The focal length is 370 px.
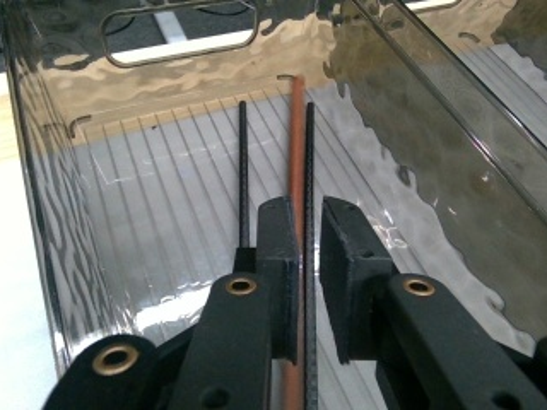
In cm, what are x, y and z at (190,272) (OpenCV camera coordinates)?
(-4.0, 3.3, 17.9)

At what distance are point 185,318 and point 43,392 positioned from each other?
0.062 meters

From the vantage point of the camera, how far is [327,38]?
0.726 feet

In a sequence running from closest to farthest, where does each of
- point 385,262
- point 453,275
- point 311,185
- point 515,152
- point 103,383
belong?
point 103,383 → point 385,262 → point 515,152 → point 453,275 → point 311,185

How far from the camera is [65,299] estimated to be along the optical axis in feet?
0.331

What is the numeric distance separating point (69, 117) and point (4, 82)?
65 mm

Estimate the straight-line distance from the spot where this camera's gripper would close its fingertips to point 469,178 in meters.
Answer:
0.082

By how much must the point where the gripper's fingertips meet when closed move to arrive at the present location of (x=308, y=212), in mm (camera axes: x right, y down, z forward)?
(9, -3, 88)

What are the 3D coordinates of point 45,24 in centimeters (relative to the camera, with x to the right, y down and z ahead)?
(-10.2, -8.1, 16.4)

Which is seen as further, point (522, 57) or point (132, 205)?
point (522, 57)

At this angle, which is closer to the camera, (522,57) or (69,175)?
(69,175)

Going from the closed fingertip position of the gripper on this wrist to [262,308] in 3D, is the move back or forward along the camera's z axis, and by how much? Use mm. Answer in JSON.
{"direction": "back", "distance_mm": 49}

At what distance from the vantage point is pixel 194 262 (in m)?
0.182

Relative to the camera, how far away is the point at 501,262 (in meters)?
0.149

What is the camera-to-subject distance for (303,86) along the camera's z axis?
0.821 ft

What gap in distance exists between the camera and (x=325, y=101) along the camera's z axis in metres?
0.240

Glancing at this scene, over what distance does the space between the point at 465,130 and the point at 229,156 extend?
0.123 m

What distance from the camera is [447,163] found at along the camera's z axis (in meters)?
0.160

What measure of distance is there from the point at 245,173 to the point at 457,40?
8.94 inches

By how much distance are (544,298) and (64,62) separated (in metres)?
0.234

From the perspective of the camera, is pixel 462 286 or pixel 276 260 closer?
pixel 276 260

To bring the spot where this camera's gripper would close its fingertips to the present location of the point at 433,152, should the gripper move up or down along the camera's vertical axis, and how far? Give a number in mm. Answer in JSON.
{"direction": "up", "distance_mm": 31}

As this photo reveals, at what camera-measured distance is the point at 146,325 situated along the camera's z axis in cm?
16.4

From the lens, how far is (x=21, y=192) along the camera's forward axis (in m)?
0.192

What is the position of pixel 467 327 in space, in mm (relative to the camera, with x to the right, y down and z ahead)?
(32, 20, 60)

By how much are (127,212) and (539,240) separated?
0.591ft

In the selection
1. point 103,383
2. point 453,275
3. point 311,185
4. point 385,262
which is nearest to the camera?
point 103,383
